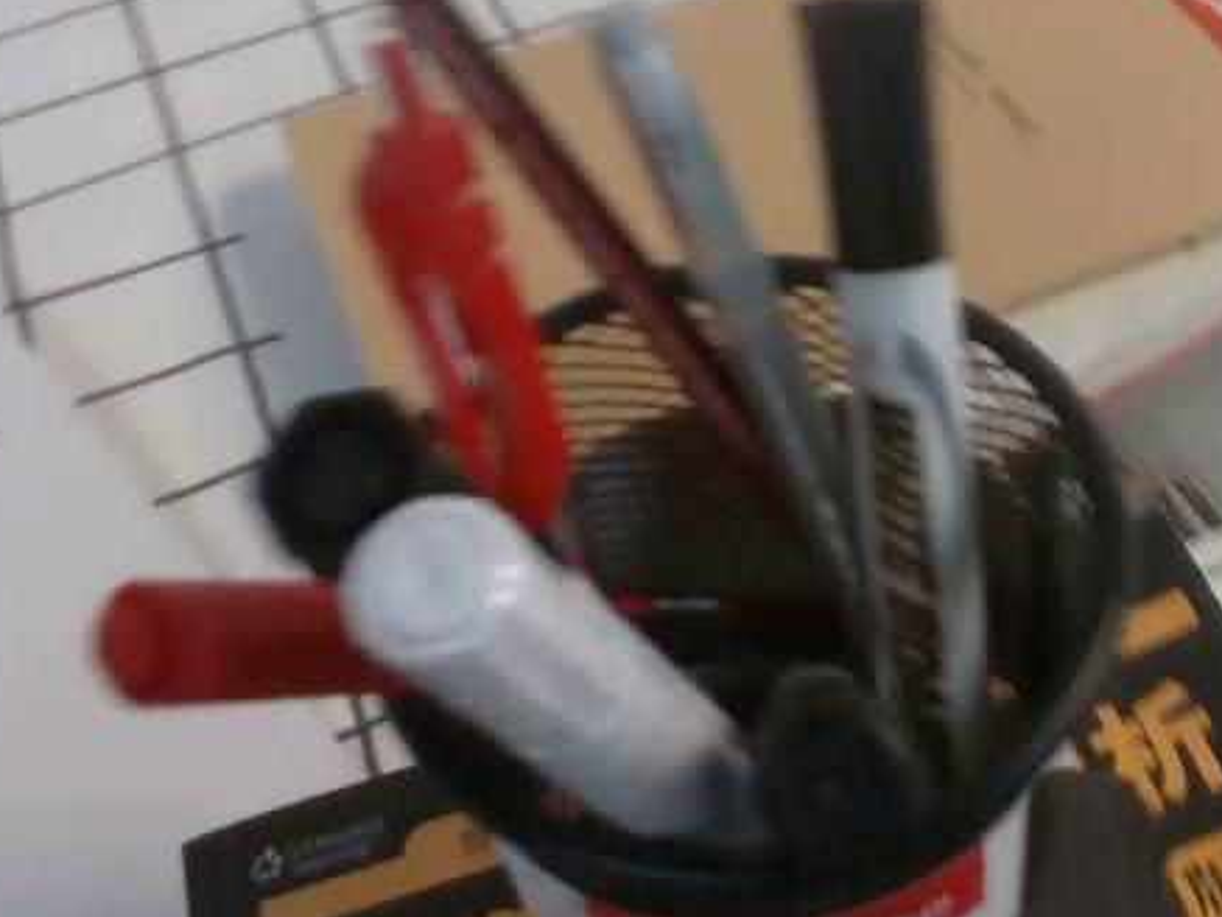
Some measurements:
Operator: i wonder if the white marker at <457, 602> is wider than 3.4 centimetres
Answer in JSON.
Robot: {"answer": false}
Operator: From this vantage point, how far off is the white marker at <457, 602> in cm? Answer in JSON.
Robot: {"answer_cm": 12.5}
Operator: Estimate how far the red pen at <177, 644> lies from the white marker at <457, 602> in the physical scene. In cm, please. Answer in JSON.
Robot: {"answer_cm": 3.3}
